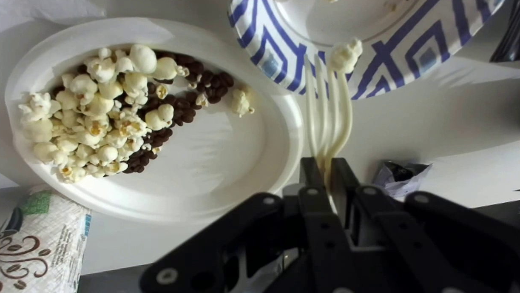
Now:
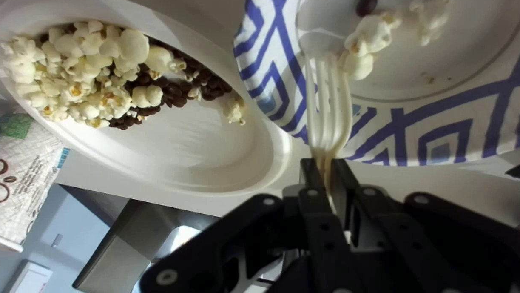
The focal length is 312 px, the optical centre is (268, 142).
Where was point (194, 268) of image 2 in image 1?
on the gripper
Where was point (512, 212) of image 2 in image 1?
[512, 115]
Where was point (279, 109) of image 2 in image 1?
[281, 69]
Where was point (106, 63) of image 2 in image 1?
[118, 92]
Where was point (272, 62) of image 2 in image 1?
[264, 25]
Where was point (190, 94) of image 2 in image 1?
[197, 102]
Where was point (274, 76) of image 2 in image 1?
[269, 39]
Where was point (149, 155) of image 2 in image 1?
[169, 194]
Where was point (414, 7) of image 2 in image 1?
out of view
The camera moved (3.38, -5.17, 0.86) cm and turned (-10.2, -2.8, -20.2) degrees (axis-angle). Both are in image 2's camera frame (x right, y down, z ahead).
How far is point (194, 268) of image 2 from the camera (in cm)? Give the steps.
In image 1: it moves with the camera, so can't triangulate
Depth by eye: about 8.7 cm
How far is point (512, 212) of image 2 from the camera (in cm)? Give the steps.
In image 1: (512, 115)
Lens distortion: small
With the camera's turn undone = (512, 115) rotated by (10.2, 2.8, 20.2) degrees = (543, 151)
Disparity in y = 151 - 212 = -61 px
Pixels from centre = 151 - 142 = 9 px
Depth = (focal length * move down - pixels from centre * move ahead) / disparity = (312 * (-5.17) - 9 * 0.86) / (-61) = (-1613.04 - 7.74) / (-61) = -1620.78 / (-61) = 26.6 cm
